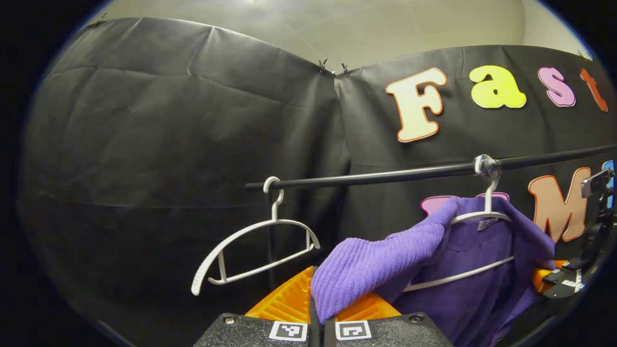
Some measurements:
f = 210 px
The black rail at (x=399, y=174) — depth?
26.0 cm

Compute the depth of the surface at (x=213, y=256) in camera coordinates.
21.4 cm

Say which is more distant from the camera: the surface at (x=355, y=44) or the surface at (x=487, y=117).
the surface at (x=355, y=44)

please estimate depth for the surface at (x=421, y=55)
70.1 cm

Give me the depth of the surface at (x=209, y=142).
44.9 cm

Is the surface at (x=396, y=217) more in the foreground than the surface at (x=236, y=251)? Write 1 for yes and 0 for no.
0

Length of the straight line joining the black rail at (x=399, y=174) and the surface at (x=396, y=217)?
49.4 cm

If you measured straight from the surface at (x=487, y=117) to the surface at (x=236, y=251) with a ruler, what would you get?
91.5 cm

